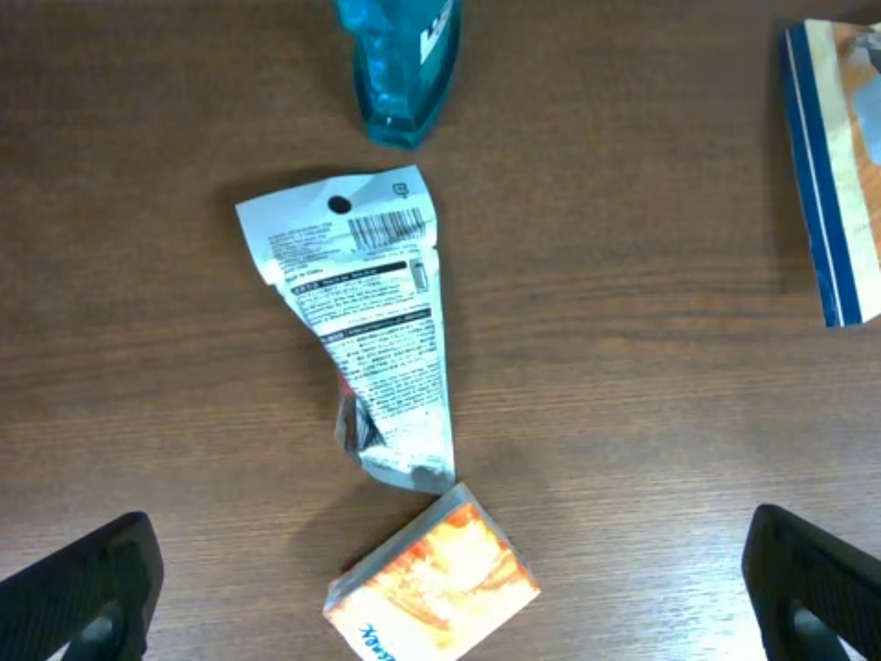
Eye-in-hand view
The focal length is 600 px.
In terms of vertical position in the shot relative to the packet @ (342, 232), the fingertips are further down.
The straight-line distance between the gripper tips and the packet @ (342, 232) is 16.8 cm.
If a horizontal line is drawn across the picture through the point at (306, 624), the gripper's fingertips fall above it.
